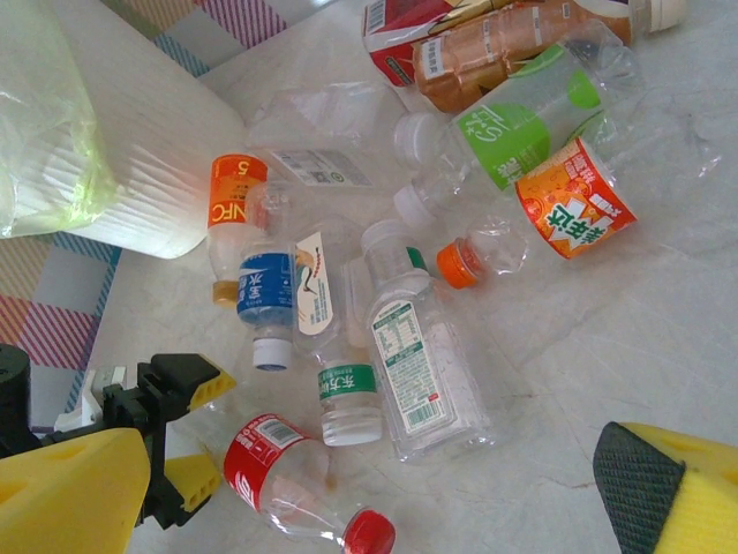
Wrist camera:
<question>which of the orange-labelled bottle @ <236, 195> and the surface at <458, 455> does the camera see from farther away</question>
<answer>orange-labelled bottle @ <236, 195></answer>
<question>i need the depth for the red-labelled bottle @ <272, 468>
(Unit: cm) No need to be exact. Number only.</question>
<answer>30</answer>
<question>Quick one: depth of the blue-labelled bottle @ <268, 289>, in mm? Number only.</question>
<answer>359</answer>
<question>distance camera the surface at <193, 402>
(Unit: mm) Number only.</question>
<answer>337</answer>
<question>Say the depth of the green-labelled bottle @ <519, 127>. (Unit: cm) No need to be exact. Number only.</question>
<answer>26</answer>
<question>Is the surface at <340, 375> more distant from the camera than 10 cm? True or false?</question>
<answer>true</answer>
